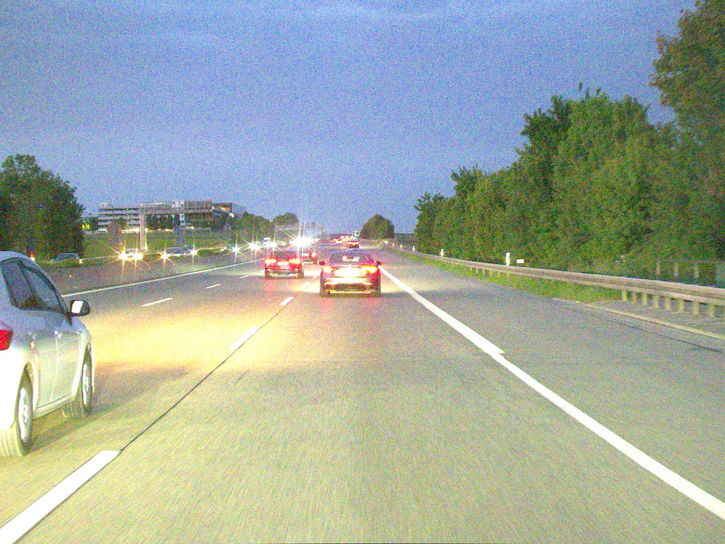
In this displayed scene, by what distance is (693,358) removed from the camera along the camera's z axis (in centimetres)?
2100

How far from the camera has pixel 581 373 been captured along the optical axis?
18546 mm

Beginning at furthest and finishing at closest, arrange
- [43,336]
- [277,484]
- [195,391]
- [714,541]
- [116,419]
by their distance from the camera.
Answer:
[195,391] > [116,419] > [43,336] > [277,484] > [714,541]

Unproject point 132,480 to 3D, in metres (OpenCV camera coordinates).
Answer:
(-1.51, 1.36, 10.20)

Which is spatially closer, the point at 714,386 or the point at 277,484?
the point at 277,484

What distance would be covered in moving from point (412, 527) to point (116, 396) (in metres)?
7.82

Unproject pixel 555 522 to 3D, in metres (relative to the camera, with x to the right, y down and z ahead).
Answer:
(1.07, 1.37, 8.58)

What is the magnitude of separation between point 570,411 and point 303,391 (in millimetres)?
3286

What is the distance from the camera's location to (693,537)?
320 inches

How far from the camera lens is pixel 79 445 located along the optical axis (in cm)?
1193

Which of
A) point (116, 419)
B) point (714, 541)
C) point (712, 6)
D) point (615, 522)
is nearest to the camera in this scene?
point (714, 541)

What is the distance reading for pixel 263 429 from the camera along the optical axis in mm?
13018

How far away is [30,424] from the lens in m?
11.2

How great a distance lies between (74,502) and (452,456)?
10.6 feet

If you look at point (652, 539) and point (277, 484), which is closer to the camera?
point (652, 539)

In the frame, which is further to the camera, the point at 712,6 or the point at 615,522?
the point at 712,6

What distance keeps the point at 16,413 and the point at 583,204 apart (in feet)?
185

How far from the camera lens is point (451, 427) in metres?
13.1

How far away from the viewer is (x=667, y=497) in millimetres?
9430

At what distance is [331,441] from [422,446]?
0.77 m

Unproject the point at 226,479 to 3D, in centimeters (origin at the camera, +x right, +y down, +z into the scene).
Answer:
(-89, 136, 1024)

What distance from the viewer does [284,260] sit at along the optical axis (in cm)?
7193

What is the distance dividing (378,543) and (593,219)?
57039 mm
